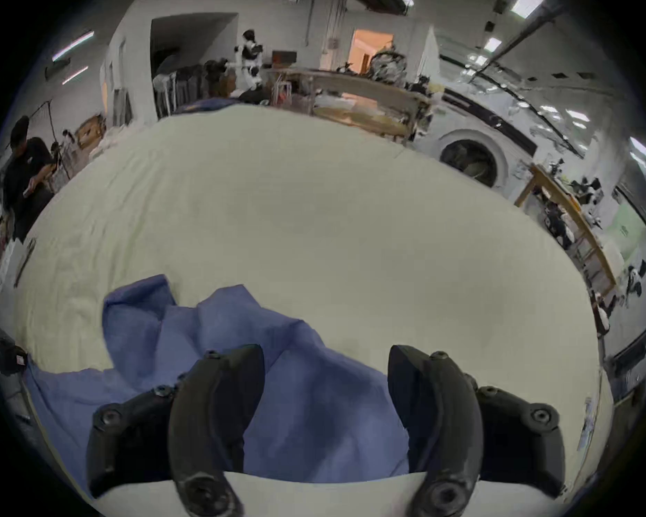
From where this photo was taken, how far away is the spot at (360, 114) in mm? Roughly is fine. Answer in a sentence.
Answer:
I'd estimate 1257 mm.
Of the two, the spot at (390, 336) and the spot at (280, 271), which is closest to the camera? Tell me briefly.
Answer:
the spot at (390, 336)
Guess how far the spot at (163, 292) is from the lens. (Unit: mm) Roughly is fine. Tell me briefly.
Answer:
155 mm from the camera.
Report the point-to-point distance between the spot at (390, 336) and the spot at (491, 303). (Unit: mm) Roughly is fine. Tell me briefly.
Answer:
Somewhere around 166 mm.
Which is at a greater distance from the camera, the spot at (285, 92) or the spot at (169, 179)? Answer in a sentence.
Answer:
The farther one is the spot at (285, 92).
